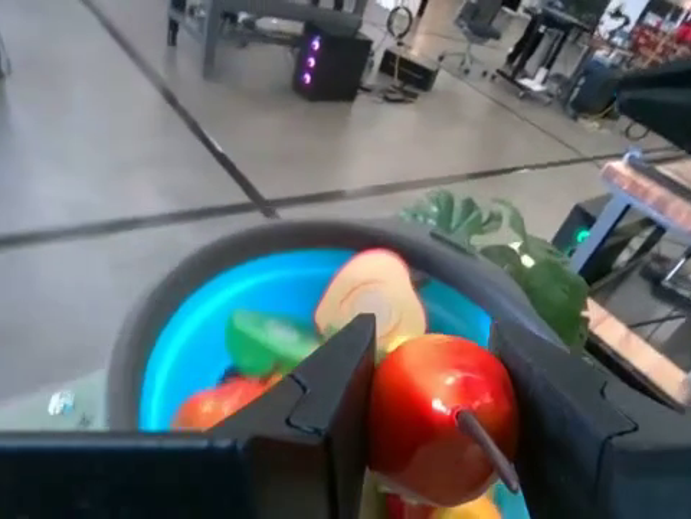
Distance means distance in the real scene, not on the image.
Query: Compute the norm of the vector from the point at [91, 142] to the point at [415, 466].
Result: 2.6 m.
Query: Please compute the straight-line distance between the red apple at [442, 411] and the point at [177, 87].
Result: 3.3 m.
Query: Report the depth value at the point at [120, 255].
Result: 1.7 m.
